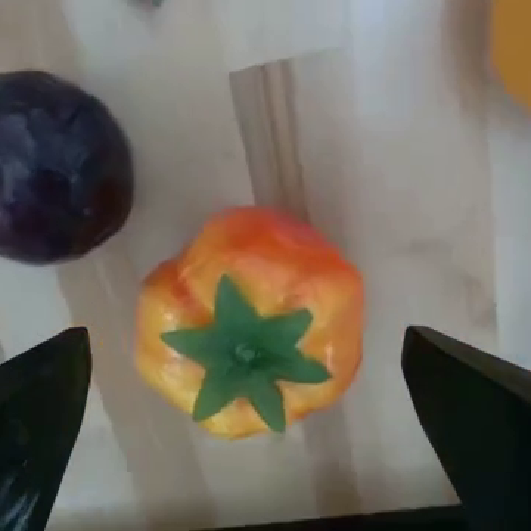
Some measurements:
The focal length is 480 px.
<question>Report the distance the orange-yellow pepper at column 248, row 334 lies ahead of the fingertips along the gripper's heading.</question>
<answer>1.1 inches</answer>
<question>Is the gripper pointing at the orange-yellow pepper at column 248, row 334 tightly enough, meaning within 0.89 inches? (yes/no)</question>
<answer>yes</answer>
